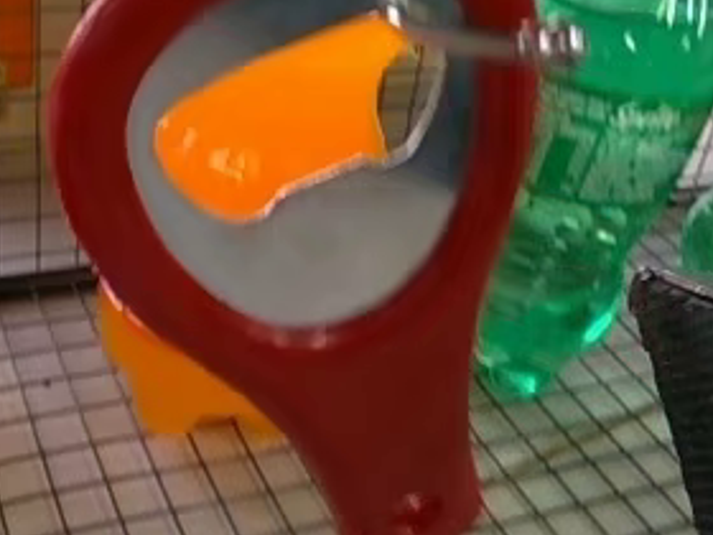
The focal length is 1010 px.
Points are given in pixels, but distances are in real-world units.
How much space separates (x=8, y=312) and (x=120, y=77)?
21.0cm

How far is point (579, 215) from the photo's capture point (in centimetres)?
25.7

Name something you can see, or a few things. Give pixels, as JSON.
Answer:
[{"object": "opener", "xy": [306, 217]}]

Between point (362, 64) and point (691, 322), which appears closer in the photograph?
point (691, 322)

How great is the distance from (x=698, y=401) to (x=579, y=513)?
175 millimetres

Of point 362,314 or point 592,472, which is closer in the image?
point 362,314

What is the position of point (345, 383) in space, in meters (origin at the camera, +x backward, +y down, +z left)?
(-0.111, 0.012, 0.001)

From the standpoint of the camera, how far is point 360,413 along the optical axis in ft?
0.38

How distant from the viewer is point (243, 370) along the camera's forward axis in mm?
106

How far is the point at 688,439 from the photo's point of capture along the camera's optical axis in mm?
97

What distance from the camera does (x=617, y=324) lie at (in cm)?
33.4

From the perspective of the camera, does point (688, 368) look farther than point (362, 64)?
No

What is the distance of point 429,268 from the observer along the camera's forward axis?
0.11 m

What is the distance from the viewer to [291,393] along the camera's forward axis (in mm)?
110

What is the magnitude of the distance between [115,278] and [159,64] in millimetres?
21

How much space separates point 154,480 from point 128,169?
0.16 metres

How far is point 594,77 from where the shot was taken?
240 mm

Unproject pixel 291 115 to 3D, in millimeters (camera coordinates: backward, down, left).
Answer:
(-211, -32, 14)
